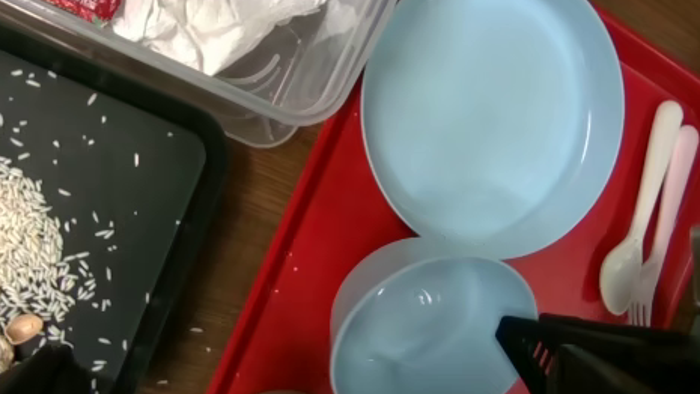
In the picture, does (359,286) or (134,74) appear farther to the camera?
(359,286)

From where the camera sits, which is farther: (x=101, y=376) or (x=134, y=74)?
(x=101, y=376)

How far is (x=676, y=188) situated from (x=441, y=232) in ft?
0.624

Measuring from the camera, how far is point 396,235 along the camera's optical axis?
1.033ft

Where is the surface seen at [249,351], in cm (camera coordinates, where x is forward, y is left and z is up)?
(29.0, 6.1, -9.3)

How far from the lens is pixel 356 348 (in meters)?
0.290

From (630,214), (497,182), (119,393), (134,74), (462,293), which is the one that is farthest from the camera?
(630,214)

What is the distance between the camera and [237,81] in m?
0.267

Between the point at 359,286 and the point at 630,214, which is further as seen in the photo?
the point at 630,214

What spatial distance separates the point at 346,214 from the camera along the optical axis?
0.302m

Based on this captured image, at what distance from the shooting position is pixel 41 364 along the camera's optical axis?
7.9cm

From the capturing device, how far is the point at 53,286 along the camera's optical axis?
0.252 meters

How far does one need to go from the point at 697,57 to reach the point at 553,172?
155 millimetres

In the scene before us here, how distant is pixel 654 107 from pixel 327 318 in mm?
281

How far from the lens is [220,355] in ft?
0.937

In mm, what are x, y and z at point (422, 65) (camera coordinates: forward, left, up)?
(305, -44, 81)

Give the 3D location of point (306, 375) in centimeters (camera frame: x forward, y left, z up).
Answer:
(30.2, 2.8, -11.1)

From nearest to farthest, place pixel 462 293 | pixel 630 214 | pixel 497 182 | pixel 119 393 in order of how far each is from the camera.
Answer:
pixel 119 393 → pixel 462 293 → pixel 497 182 → pixel 630 214

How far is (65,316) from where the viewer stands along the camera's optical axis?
0.255 metres

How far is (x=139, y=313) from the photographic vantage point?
0.881ft

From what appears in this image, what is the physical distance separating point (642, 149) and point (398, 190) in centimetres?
19.5

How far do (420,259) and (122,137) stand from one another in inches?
6.85

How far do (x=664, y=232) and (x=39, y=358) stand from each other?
40.4cm
